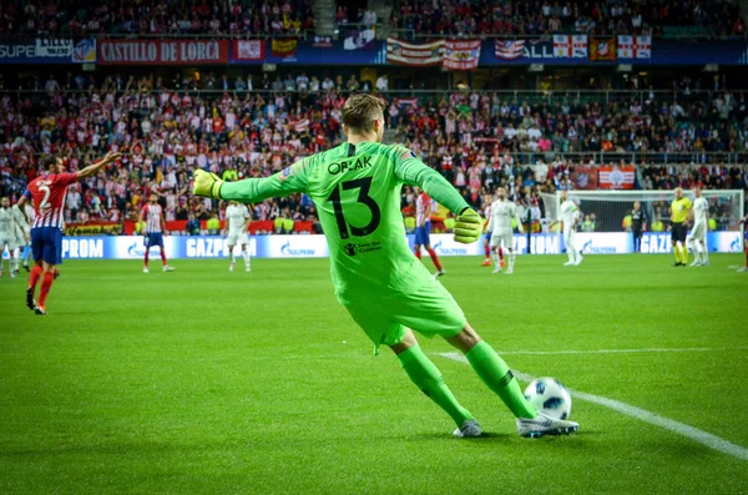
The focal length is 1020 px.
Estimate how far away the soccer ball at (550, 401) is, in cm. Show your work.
Edge pixels: (525, 397), (571, 397)
True span ≈ 30.6 cm
Apparent span = 571 - 525 = 46 px
Distance = focal length · true span / apparent span = 1020 · 30.6 / 46 = 678.5 cm
